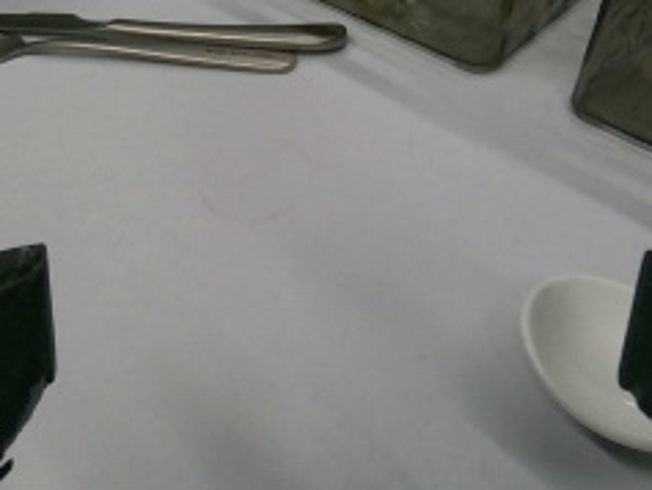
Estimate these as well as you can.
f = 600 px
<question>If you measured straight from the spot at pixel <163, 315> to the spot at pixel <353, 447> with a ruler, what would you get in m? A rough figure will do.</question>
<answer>About 0.07 m.</answer>
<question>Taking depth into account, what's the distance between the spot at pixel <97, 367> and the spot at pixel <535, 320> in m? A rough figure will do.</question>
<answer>About 0.12 m.</answer>
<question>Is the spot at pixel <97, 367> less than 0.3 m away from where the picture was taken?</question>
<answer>Yes.</answer>
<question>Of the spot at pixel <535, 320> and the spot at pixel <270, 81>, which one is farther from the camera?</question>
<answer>The spot at pixel <270, 81>.</answer>
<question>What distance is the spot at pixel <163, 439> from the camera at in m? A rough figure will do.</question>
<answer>About 0.15 m.</answer>
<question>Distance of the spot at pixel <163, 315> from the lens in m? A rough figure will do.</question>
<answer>About 0.17 m.</answer>
